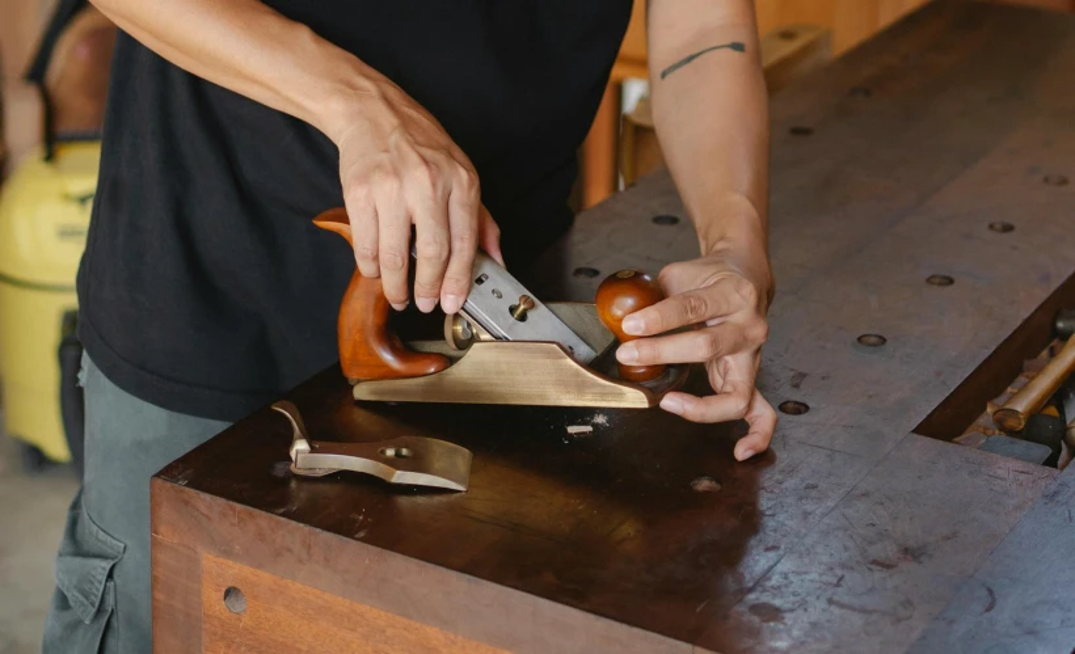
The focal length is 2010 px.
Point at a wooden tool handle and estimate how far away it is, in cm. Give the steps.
Position in the image: (371, 325)
Endpoints: (321, 214), (396, 378)
Apparent size = √((396 − 321)² + (378 − 214)²) = 180 px
Actual size ≈ 11.6 cm
Depth = focal length × actual size ÷ apparent size = 2010 × 11.6 ÷ 180 = 129.5 cm
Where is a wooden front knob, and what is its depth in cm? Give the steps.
Position in the image: (627, 303)
Endpoints: (623, 270), (637, 380)
Apparent size = √((637 − 623)² + (380 − 270)²) = 111 px
Actual size ≈ 6.9 cm
Depth = focal length × actual size ÷ apparent size = 2010 × 6.9 ÷ 111 = 124.9 cm
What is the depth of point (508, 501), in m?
1.208
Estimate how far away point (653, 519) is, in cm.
119.2
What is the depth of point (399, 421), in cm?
130.1
